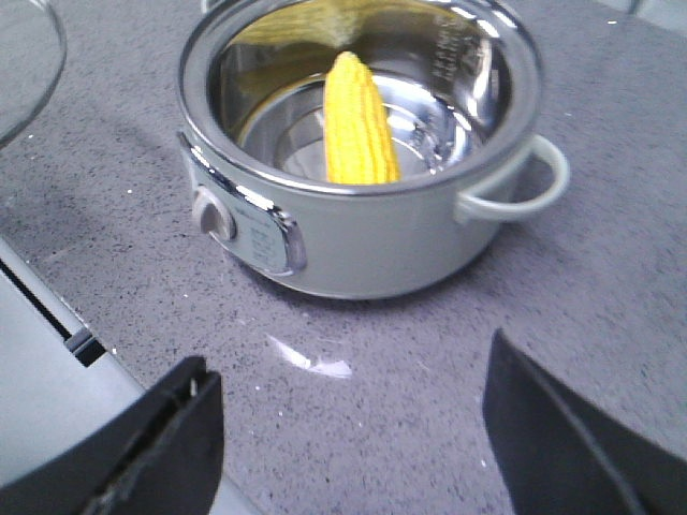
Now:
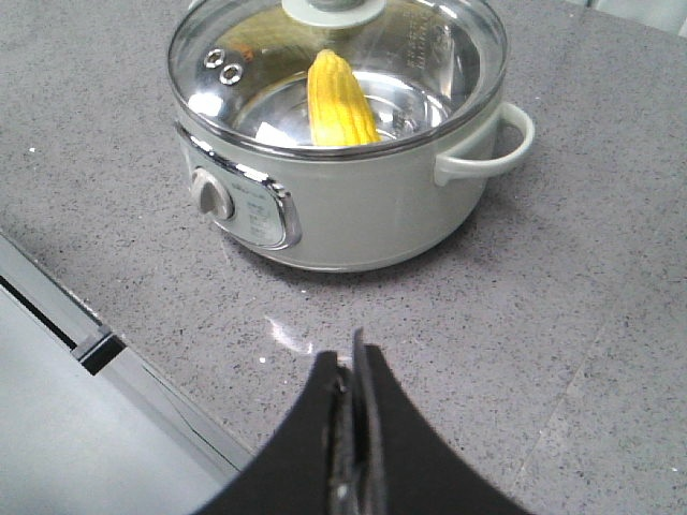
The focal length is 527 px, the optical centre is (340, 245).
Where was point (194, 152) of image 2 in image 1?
[195, 168]
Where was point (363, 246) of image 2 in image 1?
[371, 278]
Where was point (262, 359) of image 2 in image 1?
[257, 387]
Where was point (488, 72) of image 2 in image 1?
[522, 102]
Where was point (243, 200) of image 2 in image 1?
[246, 224]
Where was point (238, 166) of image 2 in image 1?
[241, 189]
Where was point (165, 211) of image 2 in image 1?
[166, 216]
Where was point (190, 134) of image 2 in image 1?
[192, 146]
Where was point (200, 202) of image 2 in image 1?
[201, 221]
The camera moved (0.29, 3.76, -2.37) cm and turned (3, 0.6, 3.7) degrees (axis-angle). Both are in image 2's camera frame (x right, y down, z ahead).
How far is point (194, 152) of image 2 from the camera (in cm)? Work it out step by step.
Same point in image 1: (195, 168)
Lens distortion: small
Without the rotation = (195, 168) rotated by (-3, -0.6, -3.7) degrees = (186, 205)
Parallax in y = 205 - 152 = 53 px
Pixels from centre = 205 - 245 = -40 px
Depth = (focal length * move down - pixels from centre * move ahead) / parallax = (527 * 3.76 - (-40) * (-2.37)) / 53 = (1981.52 - 94.8) / 53 = 1886.72 / 53 = 35.6 cm
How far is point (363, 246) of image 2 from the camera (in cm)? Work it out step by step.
Same point in image 1: (371, 278)
Lens distortion: small
Without the rotation = (371, 278) rotated by (-3, -0.6, -3.7) degrees = (369, 304)
Parallax in y = 304 - 246 = 58 px
Pixels from centre = 304 - 245 = 59 px
Depth = (focal length * move down - pixels from centre * move ahead) / parallax = (527 * 3.76 - 59 * (-2.37)) / 58 = (1981.52 - (-139.83)) / 58 = 2121.35 / 58 = 36.6 cm
